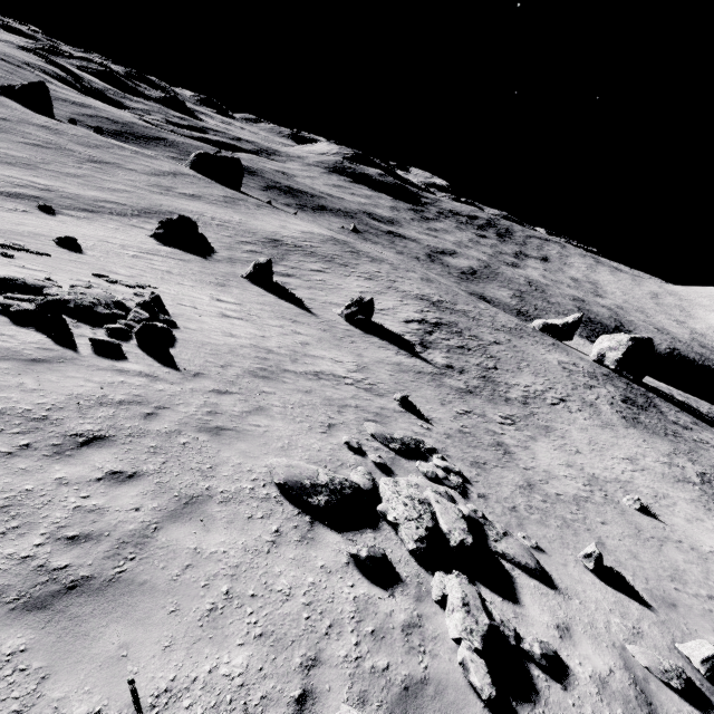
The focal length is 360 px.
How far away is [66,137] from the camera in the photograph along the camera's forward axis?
64.4 metres

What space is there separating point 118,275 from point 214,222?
3023 cm

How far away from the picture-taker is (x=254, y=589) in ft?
15.8

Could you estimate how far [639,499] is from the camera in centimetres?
1558

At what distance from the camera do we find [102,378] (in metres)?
8.11

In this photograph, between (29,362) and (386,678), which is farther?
(29,362)

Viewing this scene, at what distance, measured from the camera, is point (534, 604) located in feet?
22.9

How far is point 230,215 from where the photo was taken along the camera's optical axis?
169 feet

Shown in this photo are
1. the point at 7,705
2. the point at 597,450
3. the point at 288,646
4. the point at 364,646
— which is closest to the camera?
the point at 7,705

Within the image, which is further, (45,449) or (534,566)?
(534,566)

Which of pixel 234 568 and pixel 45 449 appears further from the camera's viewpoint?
pixel 45 449

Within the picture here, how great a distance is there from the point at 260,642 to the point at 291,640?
38 cm

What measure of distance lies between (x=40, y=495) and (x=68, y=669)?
2.39 m

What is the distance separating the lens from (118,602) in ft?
13.3

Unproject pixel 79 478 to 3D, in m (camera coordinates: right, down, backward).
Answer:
(-4.17, 1.82, -5.38)

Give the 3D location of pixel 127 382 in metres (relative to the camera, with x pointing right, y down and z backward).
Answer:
(-5.40, 0.59, -8.41)

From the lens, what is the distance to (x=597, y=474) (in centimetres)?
1784

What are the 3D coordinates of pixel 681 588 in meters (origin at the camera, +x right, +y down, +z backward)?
(9.44, 6.74, -10.40)

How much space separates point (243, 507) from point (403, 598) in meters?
3.01

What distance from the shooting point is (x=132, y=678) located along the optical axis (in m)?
3.44

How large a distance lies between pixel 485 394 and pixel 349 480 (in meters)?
18.1

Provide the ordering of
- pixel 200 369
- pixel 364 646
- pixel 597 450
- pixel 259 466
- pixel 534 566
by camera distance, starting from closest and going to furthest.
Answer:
pixel 364 646 < pixel 259 466 < pixel 534 566 < pixel 200 369 < pixel 597 450

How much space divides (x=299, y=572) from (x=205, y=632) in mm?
1491
